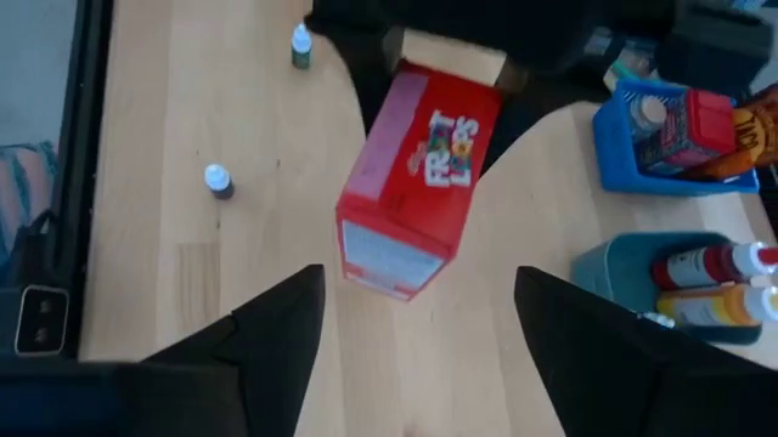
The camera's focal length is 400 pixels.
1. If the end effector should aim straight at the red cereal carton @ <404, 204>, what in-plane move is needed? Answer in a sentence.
The offset is 0.5 cm to the left and 1.3 cm up.
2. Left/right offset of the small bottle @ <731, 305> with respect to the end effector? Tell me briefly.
Just about 28.2 cm to the right.
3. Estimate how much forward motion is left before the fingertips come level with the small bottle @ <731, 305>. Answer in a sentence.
The small bottle @ <731, 305> is 19.1 cm ahead.
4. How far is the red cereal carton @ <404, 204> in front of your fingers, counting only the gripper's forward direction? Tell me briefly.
Something like 2.8 cm.
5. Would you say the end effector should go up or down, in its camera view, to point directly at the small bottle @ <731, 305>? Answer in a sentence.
Nudge it down.
